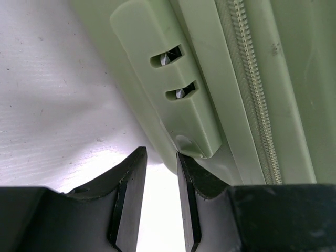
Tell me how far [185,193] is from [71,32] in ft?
0.44

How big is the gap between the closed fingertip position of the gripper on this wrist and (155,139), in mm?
22

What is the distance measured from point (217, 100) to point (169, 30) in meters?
0.05

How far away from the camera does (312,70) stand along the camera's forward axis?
9.0 centimetres

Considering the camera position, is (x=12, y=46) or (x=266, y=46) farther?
(x=12, y=46)

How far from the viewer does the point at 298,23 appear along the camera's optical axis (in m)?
0.08

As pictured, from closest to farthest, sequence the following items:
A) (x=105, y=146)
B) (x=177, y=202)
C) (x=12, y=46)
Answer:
1. (x=12, y=46)
2. (x=105, y=146)
3. (x=177, y=202)

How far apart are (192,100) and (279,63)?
45 mm

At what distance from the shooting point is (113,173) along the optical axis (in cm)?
9.6

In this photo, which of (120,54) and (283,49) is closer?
(283,49)

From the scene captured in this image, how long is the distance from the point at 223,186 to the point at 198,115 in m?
0.05

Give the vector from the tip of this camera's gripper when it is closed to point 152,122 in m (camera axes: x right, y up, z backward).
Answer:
(-0.008, 0.021, -0.010)

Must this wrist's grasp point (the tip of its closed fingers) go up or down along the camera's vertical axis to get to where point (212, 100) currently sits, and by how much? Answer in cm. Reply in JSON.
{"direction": "up", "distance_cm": 3.3}

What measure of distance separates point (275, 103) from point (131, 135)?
4.71 inches

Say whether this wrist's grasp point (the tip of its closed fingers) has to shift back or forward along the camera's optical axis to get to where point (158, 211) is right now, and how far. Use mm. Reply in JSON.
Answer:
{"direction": "forward", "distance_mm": 62}

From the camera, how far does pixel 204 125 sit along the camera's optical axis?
12.5cm

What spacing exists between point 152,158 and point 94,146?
6.0 cm

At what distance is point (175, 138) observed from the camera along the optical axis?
5.66 inches

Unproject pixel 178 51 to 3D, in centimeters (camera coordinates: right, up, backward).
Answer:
(0.5, 4.1, -10.8)

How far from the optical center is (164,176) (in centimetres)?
21.5

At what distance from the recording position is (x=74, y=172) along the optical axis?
0.15 meters

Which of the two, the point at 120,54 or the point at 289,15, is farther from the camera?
the point at 120,54

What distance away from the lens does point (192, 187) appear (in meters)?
0.08

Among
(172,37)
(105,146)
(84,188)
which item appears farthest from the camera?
(105,146)

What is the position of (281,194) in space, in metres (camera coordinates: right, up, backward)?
(0.018, -0.011, -0.033)

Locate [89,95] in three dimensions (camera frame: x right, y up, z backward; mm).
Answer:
(-60, 25, -154)

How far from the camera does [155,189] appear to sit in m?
0.21
